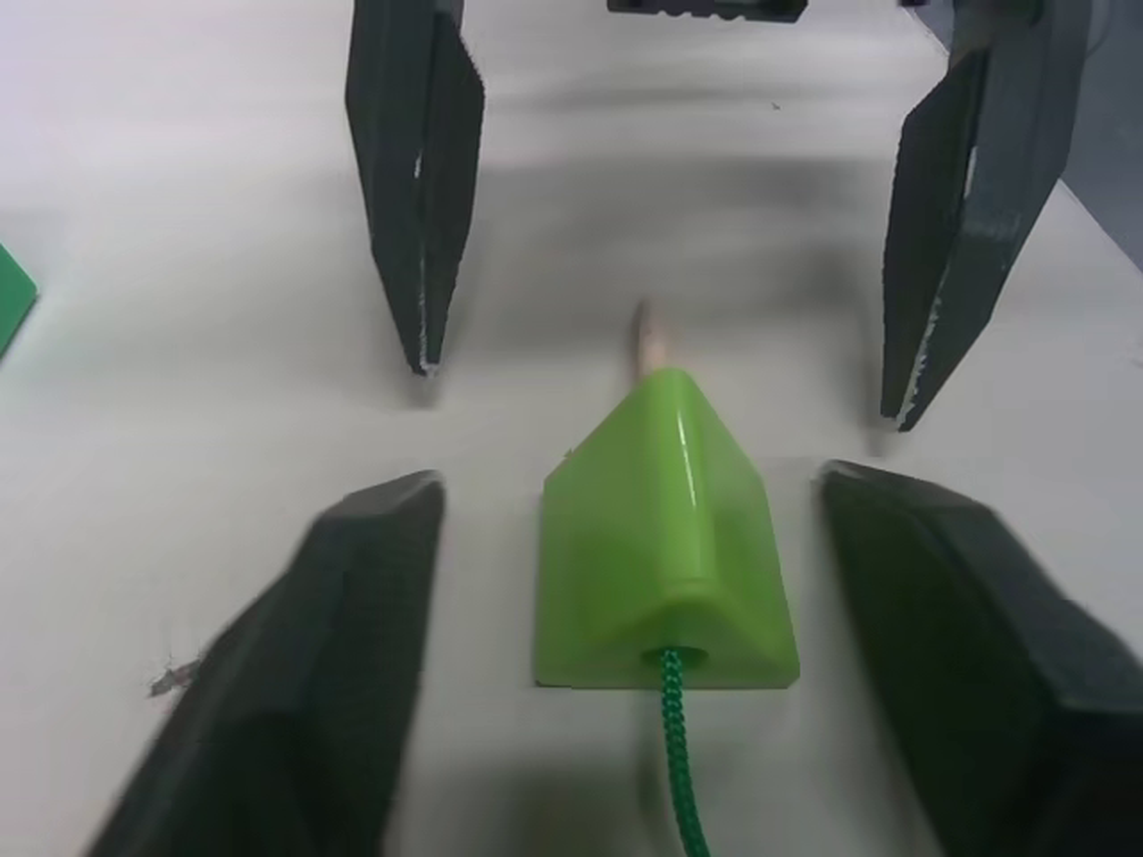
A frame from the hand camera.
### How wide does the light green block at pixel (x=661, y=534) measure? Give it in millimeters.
~30 millimeters.

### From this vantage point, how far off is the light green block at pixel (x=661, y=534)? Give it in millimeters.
~76 millimeters.

